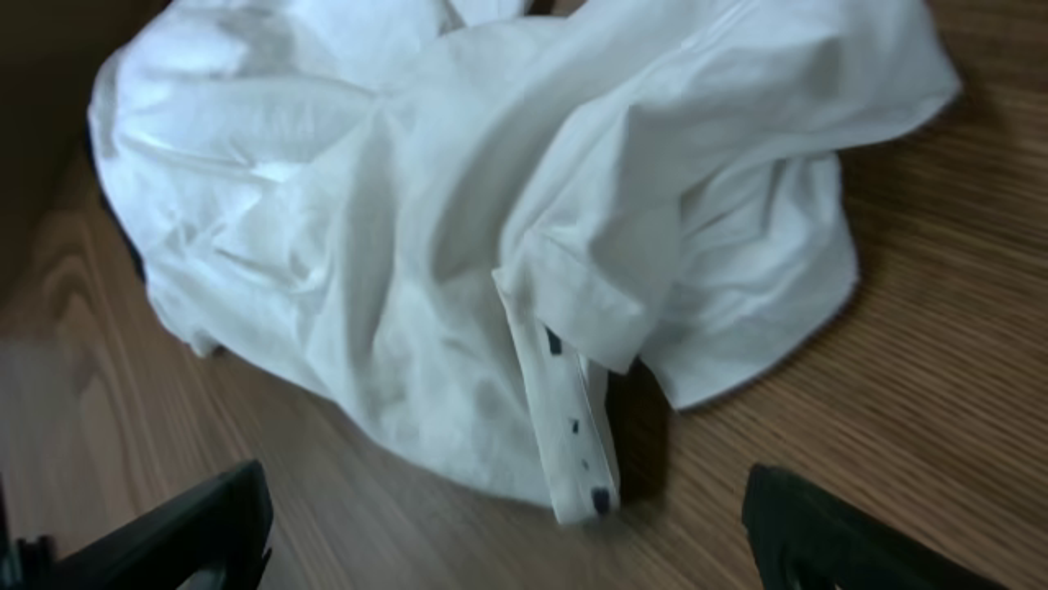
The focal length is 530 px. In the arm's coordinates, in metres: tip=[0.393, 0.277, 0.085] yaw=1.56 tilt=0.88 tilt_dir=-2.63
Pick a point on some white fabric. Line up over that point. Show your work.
White fabric: pixel (416, 182)
Spot straight below the gripper: (666, 475)
Offset right in the picture ≈ -0.077 m
Offset up in the picture ≈ 0.105 m
Picture right, in the arm's axes = (cos(yaw), sin(yaw)) = (cos(1.56), sin(1.56)) = (0.011, 1.000)
Picture up, in the arm's axes = (-sin(yaw), cos(yaw)) = (-1.000, 0.011)
Move = offset right · picture right + offset up · picture up = -0.077 · (0.011, 1.000) + 0.105 · (-1.000, 0.011) = (-0.106, -0.076) m
New position = tip + move = (0.393, 0.277) + (-0.106, -0.076) = (0.287, 0.201) m
Length of the move = √((-0.106)² + (-0.076)²) = 0.130 m
Already lined up (within 0.02 m)? 0.130 ≥ 0.02, so no
